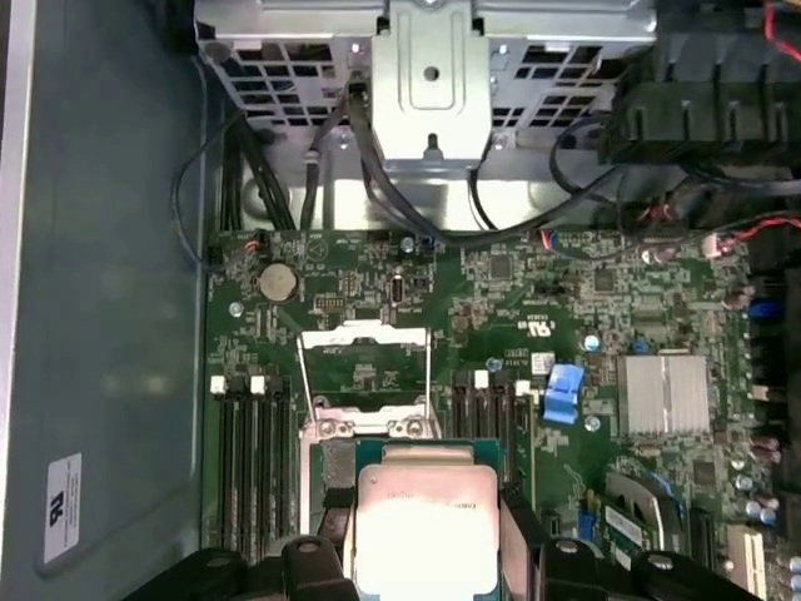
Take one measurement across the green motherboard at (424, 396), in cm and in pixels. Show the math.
True size ≈ 29.4 cm
Opposite edges: (207, 395), (750, 399)
Apparent size = √((750 − 207)² + (399 − 395)²) = 543 px
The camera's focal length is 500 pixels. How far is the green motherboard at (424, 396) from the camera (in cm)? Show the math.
Distance from the camera = focal length × true size / apparent size = 500 × 29.4 / 543 = 27.1 cm
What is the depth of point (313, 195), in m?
0.294
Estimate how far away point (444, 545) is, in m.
0.146
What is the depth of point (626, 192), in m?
0.283
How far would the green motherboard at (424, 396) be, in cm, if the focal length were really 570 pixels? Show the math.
Distance from the camera = focal length × true size / apparent size = 570 × 29.4 / 543 = 30.9 cm
